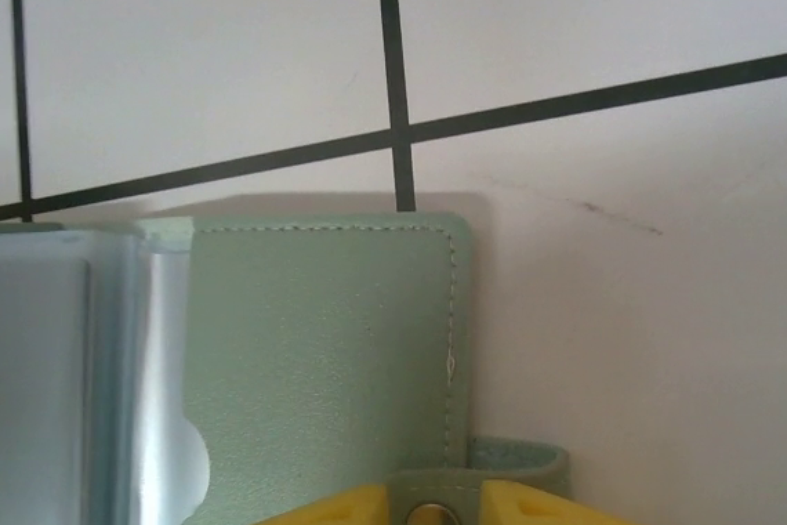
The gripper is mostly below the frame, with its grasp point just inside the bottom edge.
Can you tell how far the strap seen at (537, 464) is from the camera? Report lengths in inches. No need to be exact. Roughly 4 inches.
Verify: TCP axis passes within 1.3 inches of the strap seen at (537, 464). Yes
